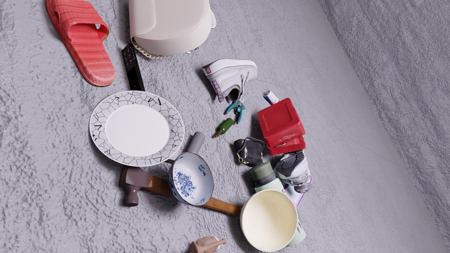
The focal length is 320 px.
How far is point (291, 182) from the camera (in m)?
1.075
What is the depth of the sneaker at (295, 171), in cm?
98.5
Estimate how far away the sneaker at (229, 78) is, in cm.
104.2
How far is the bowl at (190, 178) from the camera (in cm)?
67.9
